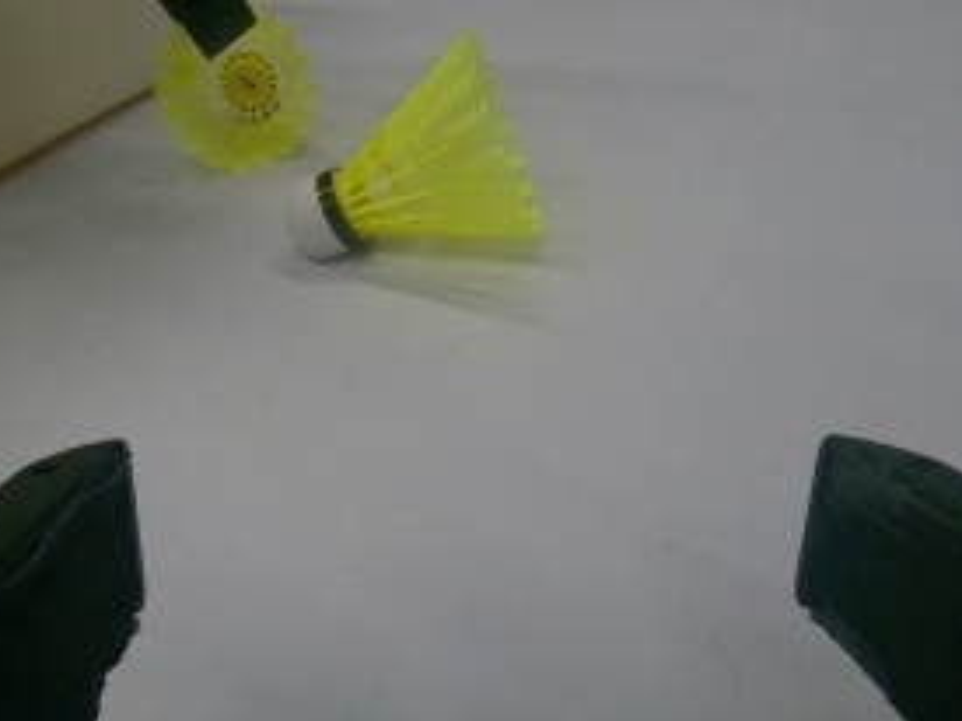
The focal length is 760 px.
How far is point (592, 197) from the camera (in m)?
0.263
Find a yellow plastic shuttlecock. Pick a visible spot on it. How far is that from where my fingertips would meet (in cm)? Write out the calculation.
Where the fingertips would meet: at (464, 464), depth: about 11.2 cm
Yellow plastic shuttlecock: at (435, 183), depth: about 22.9 cm
Ahead = object depth - fingertip depth = 22.9 - 11.2 = 11.7 cm
Right of the fingertips: about 0.1 cm
Down from the fingertips: about -7.7 cm
Straight-line distance = sqrt(ahead^2 + right^2 + down^2) = sqrt(11.7^2 + 0.1^2 + (-7.7)^2) = 14.0 cm
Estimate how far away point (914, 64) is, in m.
0.296
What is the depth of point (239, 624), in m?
0.162
